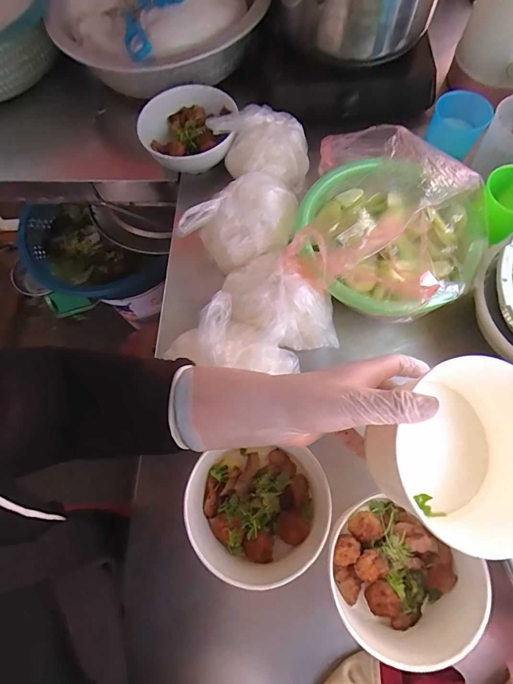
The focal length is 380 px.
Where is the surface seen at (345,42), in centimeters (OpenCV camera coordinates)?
(13.5, -45.2, 57.9)

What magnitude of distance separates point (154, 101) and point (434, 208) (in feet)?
1.464

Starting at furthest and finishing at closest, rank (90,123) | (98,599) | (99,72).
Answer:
(90,123) > (99,72) > (98,599)

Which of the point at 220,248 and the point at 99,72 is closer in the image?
the point at 220,248

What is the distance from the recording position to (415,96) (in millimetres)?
686

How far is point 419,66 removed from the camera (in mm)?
647

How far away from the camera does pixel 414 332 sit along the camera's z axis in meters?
0.524

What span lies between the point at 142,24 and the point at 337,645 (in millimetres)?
876

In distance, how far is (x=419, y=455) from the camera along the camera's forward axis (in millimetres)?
338

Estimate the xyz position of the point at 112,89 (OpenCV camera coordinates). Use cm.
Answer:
(-23.6, -41.4, 63.1)

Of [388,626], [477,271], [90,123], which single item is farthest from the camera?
[90,123]

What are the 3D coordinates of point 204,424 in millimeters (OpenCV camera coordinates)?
(-41, 65, 301)

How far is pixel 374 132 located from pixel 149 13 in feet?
1.280

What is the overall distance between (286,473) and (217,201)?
13.42 inches

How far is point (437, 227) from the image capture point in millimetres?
476

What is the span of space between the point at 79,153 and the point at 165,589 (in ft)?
2.421

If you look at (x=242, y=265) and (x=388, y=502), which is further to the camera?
(x=242, y=265)

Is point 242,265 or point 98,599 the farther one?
point 242,265

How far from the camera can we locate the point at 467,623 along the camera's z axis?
33.1 centimetres

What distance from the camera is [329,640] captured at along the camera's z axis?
39.7 cm

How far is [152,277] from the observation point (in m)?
0.939

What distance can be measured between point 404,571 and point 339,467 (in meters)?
0.119

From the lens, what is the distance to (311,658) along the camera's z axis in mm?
394
